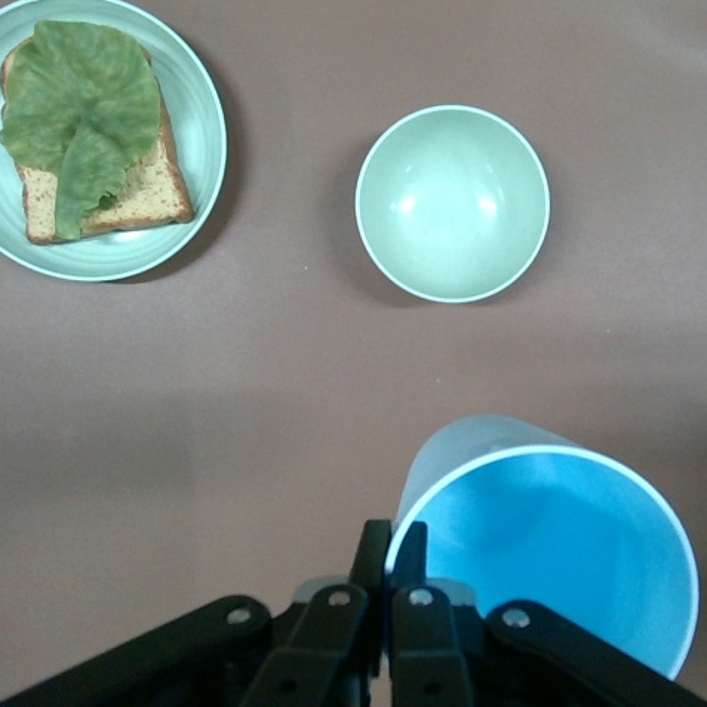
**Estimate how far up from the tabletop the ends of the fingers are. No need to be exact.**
approx. 299 millimetres

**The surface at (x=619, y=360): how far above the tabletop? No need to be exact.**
approx. 0 millimetres

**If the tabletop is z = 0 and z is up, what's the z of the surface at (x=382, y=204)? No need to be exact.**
approx. 25 millimetres

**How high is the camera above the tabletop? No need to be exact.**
approx. 458 millimetres

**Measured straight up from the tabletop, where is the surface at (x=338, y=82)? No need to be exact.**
approx. 0 millimetres

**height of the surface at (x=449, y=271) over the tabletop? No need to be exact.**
approx. 18 millimetres

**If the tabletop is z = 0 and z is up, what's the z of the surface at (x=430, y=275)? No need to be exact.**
approx. 22 millimetres

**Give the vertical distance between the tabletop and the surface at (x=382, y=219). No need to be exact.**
approx. 26 millimetres

